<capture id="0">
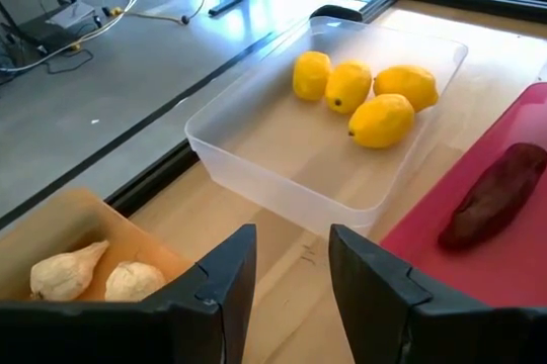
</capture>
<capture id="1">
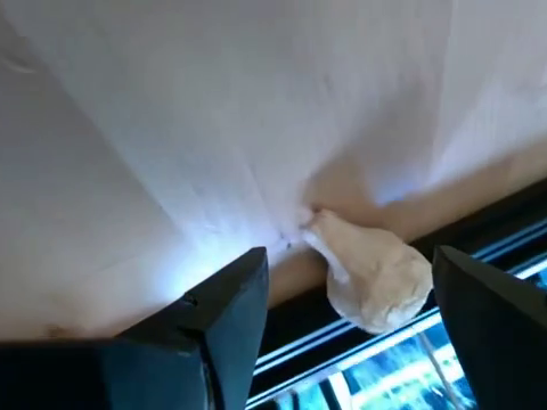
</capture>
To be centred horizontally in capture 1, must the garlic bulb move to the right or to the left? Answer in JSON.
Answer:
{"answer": "left"}
